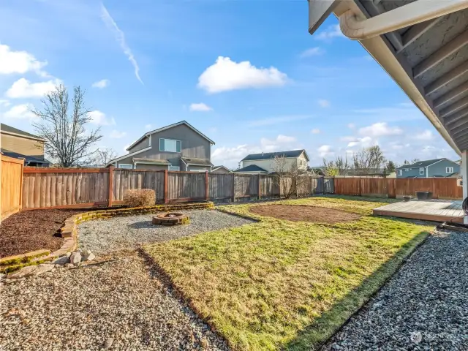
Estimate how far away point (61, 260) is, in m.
3.330
